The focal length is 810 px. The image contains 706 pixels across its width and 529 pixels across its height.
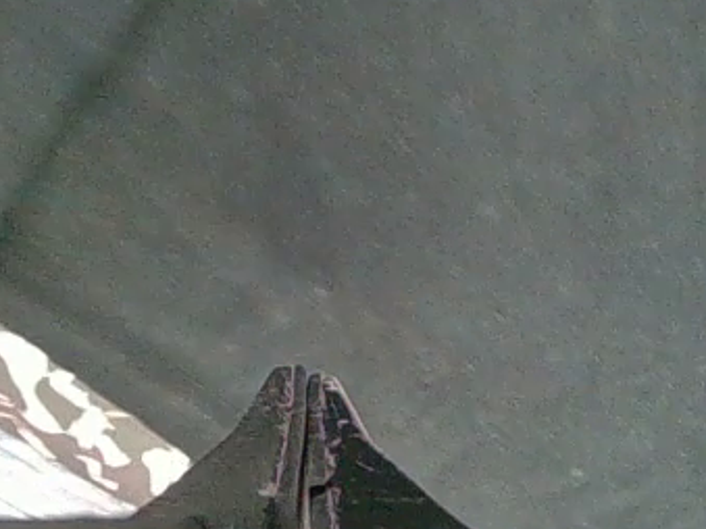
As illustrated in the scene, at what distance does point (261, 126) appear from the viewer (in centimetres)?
15.1

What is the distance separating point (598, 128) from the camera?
0.14 m

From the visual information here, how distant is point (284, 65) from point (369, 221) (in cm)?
3.5

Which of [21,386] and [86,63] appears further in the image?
[21,386]

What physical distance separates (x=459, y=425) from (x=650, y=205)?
70 mm

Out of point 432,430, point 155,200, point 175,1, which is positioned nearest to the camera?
point 175,1

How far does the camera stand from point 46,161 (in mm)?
161

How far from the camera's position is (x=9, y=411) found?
20.7cm

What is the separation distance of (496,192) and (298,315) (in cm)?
5.2

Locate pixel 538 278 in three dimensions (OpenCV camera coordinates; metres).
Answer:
(0.037, 0.003, 0.164)

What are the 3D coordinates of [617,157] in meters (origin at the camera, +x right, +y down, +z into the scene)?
(0.047, -0.019, 0.147)

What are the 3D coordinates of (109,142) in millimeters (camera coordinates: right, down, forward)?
(-48, -24, 157)

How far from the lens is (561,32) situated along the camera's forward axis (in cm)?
13.5

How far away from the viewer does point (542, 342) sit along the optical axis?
17.4 cm

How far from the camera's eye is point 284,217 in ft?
0.53

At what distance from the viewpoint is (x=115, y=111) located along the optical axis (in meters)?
0.15

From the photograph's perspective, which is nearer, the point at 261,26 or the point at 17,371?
the point at 261,26

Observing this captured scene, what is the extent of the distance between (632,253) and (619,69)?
3.8 cm

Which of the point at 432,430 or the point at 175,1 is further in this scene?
the point at 432,430

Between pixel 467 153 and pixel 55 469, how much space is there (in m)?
0.15

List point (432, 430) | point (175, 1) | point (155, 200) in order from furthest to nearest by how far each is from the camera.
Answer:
point (432, 430) > point (155, 200) > point (175, 1)

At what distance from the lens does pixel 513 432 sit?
0.626 feet

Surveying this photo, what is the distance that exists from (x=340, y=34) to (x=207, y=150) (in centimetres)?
3.5
